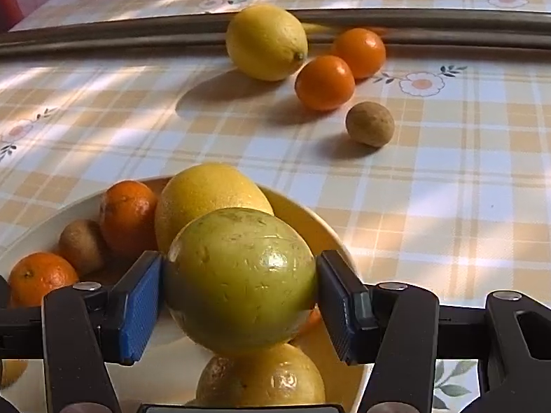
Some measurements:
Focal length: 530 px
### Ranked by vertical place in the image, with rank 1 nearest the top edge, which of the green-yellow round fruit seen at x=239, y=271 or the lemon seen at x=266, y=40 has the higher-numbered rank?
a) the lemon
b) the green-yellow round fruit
b) the green-yellow round fruit

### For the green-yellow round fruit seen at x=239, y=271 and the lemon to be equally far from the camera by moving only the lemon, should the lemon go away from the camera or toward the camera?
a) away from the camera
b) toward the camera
b) toward the camera

